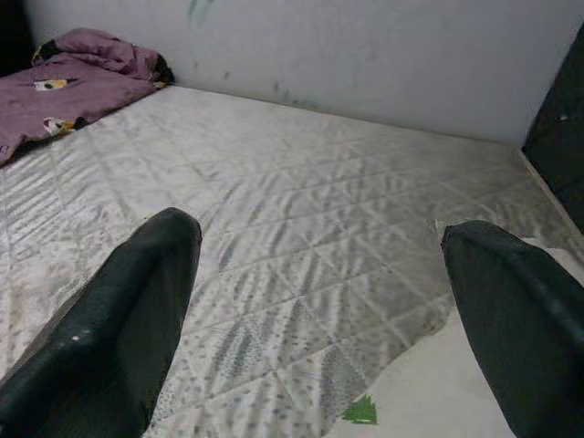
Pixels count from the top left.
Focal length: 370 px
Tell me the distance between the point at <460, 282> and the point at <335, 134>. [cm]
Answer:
That's roughly 110.9 cm.
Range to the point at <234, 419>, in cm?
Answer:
Around 43.6 cm.
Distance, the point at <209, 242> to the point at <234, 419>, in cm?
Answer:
Estimated: 32.6 cm.
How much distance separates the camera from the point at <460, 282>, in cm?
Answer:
Its depth is about 9.5 cm.
